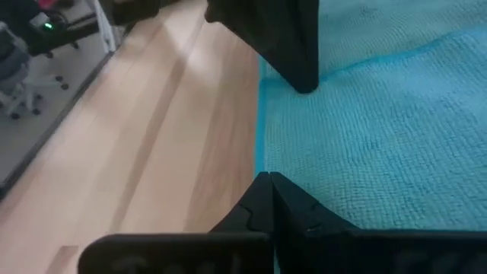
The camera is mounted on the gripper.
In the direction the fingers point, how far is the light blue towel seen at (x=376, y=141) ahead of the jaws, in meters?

Approximately 0.012 meters.

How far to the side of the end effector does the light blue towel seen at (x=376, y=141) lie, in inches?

Best guess: 2.0 inches to the right.

